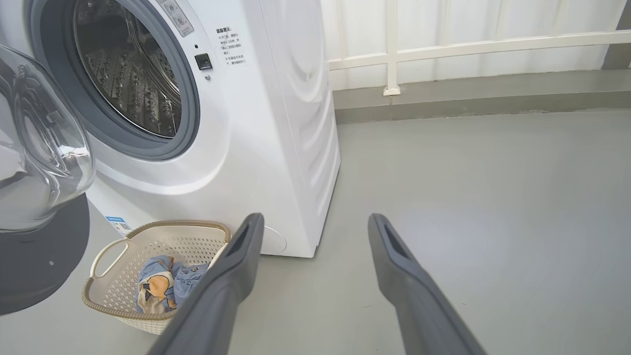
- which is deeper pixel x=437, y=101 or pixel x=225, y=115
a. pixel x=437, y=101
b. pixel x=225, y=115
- a.
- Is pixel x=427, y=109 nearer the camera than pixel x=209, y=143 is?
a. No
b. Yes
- a.
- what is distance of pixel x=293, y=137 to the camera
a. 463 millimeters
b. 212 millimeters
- a.
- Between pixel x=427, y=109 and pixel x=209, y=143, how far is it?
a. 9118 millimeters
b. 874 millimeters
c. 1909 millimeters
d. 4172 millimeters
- b.
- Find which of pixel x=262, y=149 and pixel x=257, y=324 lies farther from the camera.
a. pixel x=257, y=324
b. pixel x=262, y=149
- a.
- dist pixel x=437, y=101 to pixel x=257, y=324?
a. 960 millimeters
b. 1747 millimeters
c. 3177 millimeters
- a.
